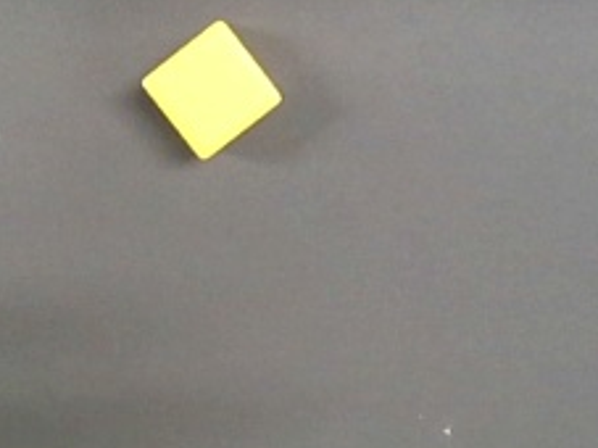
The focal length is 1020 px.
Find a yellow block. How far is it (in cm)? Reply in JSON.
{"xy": [214, 90], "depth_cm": 50.0}
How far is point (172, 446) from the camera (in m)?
0.58
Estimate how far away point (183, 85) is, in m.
0.50
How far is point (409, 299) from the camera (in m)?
0.56
